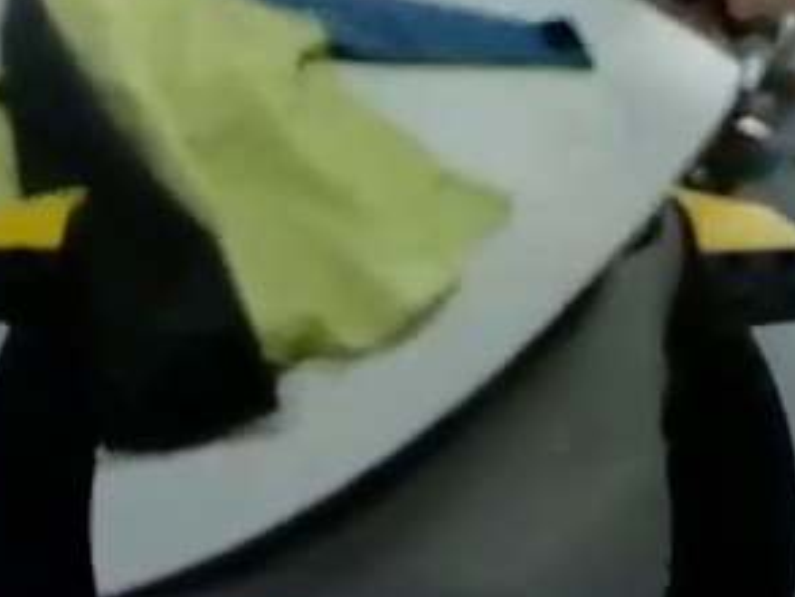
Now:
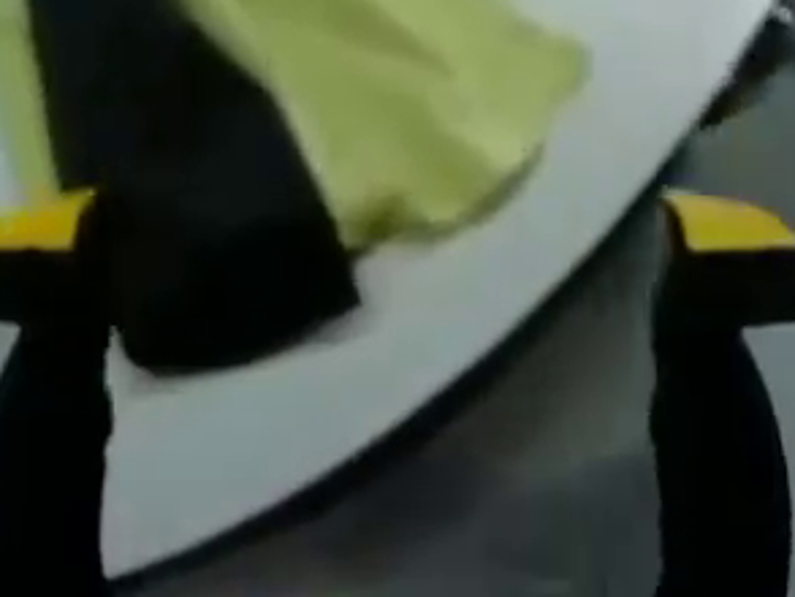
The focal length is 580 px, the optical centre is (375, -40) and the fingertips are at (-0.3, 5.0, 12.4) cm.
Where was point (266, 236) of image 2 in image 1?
[202, 343]
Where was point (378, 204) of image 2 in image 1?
[299, 329]
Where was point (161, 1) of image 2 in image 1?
[126, 151]
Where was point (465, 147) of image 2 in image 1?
[382, 285]
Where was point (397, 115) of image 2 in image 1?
[323, 255]
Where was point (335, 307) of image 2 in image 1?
[258, 408]
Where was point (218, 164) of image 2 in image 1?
[166, 283]
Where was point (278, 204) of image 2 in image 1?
[213, 320]
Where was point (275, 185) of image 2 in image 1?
[212, 305]
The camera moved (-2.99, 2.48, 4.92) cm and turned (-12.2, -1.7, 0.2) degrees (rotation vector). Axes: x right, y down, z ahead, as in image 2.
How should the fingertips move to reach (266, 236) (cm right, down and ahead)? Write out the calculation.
Same point in image 1: (202, 343)
Lens distortion: too large to triangulate
Estimated depth ≈ 18.4 cm
Right of the camera ≈ -3.8 cm
Down from the camera ≈ 9.6 cm
From the fingertips = (right, down, depth) - fingertips = (-3.8, 9.6, 18.4) - (-0.3, 5.0, 12.4) = (-3.5, 4.6, 6.0) cm
Between the fingers? no
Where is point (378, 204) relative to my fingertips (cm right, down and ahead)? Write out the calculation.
Same point in image 1: (299, 329)
Lens distortion: too large to triangulate
Estimated depth ≈ 21.9 cm
Right of the camera ≈ 0.1 cm
Down from the camera ≈ 9.8 cm
From the fingertips = (right, down, depth) - fingertips = (0.1, 9.8, 21.9) - (-0.3, 5.0, 12.4) = (0.4, 4.8, 9.5) cm
Between the fingers? no
